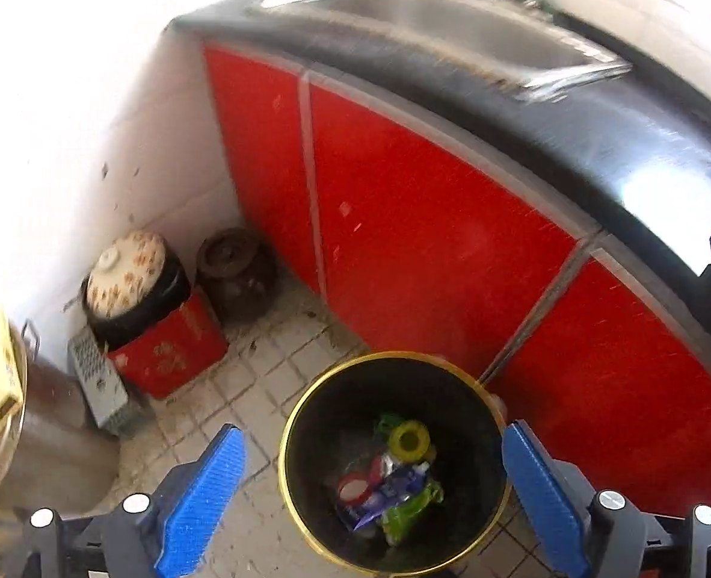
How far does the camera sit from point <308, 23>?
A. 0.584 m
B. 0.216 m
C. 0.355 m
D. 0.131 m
C. 0.355 m
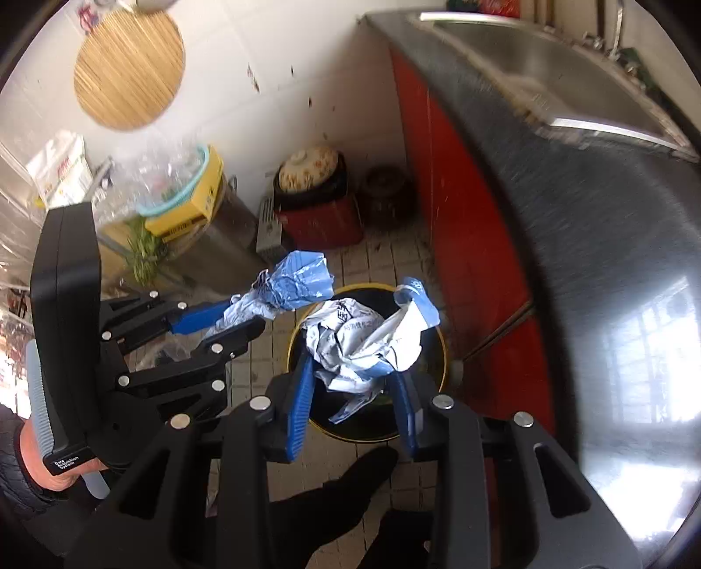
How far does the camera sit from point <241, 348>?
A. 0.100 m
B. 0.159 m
B. 0.159 m
